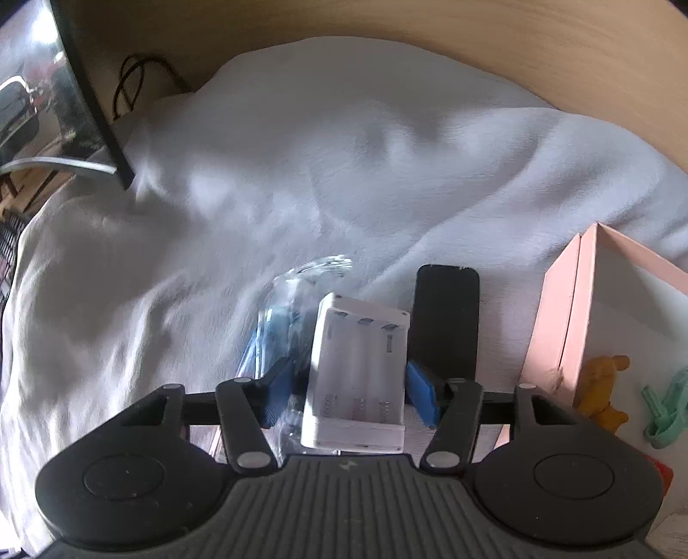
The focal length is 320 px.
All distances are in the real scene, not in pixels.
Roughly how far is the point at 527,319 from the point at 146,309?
0.261 meters

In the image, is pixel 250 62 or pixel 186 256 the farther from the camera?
pixel 186 256

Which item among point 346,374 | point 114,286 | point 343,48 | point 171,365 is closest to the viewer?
point 346,374

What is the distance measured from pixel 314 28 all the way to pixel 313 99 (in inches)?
2.99

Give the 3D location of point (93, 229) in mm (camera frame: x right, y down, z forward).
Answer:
(-229, -56, 214)

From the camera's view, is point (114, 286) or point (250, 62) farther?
point (114, 286)

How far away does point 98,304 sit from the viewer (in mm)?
210

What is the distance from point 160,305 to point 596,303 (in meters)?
0.291

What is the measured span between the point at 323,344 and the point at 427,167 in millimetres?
106

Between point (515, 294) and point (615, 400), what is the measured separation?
94mm

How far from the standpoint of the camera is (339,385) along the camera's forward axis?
4.53 inches

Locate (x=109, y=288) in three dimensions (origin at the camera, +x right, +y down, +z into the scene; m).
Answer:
(-0.203, -0.003, 0.214)

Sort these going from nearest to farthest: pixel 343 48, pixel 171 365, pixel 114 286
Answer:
pixel 343 48
pixel 171 365
pixel 114 286

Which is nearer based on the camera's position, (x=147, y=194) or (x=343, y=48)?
(x=343, y=48)

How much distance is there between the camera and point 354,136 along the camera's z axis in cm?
15.8

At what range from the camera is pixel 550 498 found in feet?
0.135

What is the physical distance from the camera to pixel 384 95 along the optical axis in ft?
0.495

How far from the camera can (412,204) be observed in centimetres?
17.4

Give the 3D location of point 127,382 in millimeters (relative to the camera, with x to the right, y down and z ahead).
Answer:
(-159, 64, 182)

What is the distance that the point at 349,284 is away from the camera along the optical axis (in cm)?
19.8

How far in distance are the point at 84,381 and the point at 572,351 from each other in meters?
0.323

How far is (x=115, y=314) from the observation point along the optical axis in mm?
209

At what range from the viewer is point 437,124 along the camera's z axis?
0.496 ft
